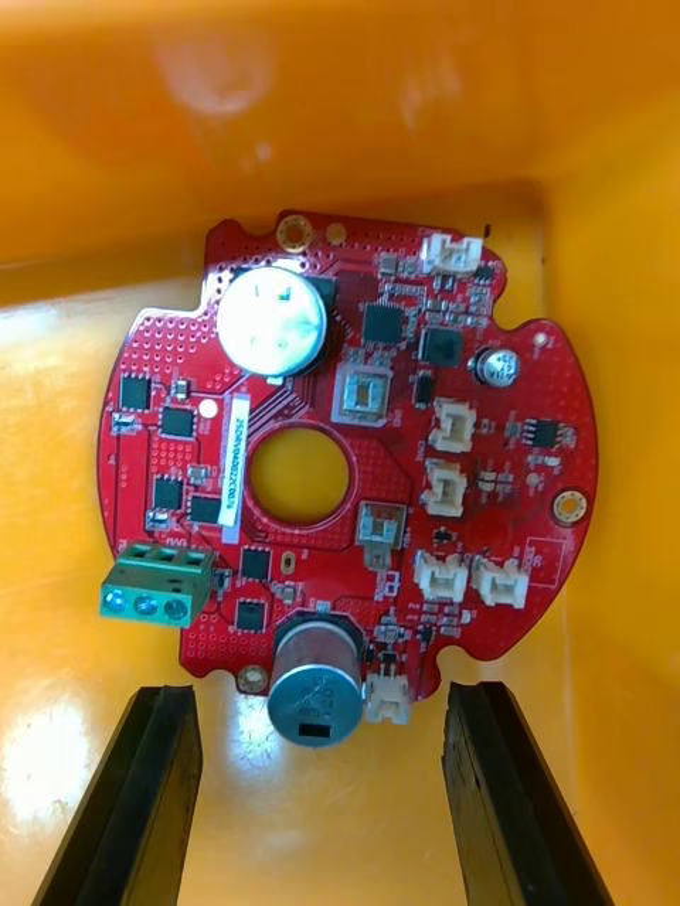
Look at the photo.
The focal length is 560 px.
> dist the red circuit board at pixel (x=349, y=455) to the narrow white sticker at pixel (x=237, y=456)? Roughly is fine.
2 centimeters
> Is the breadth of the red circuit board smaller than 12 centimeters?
Yep
